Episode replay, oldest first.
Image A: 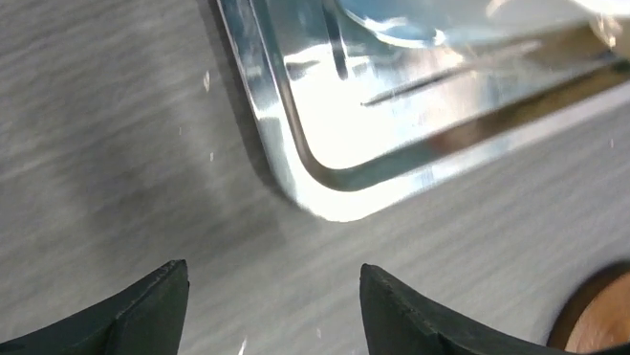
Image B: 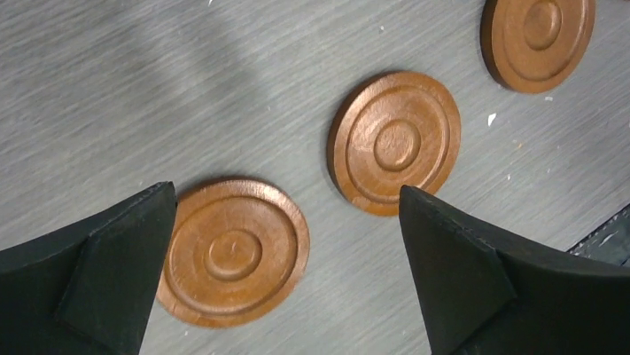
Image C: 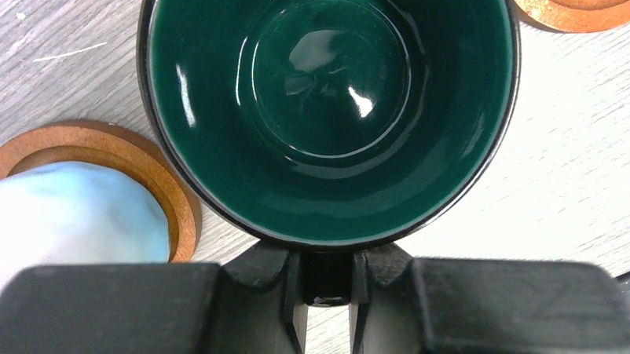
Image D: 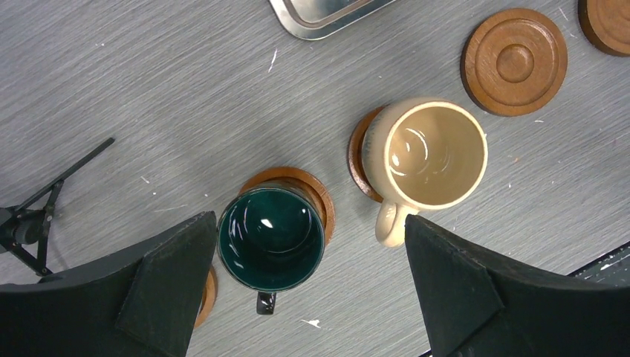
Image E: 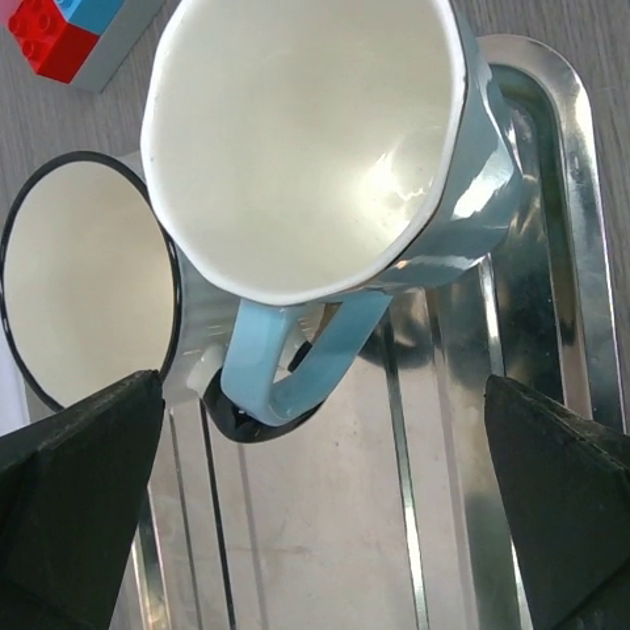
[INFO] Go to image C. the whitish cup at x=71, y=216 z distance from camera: 12.8 cm.
